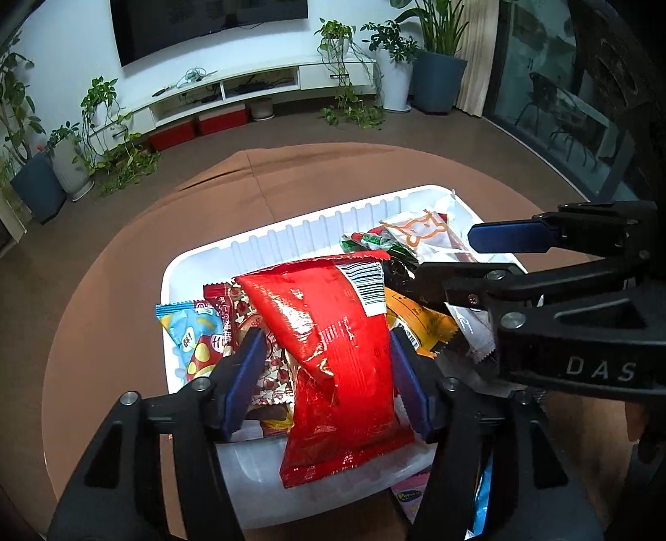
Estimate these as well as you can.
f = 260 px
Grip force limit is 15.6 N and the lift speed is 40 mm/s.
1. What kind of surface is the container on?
It sits on a round table with a brown covering.
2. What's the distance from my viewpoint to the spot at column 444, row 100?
193.7cm
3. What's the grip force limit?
15.6 N
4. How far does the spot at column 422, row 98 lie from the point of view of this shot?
195.7cm
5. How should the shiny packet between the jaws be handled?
Grip it gently around the middle so the wrapper doesn't burst and the contents aren't crushed.
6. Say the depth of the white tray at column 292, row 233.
23.6cm
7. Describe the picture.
A black gripper with blue pads is around a shiny red packet above a white plastic tray of colorful snack packets, in a room with potted plants and a TV.
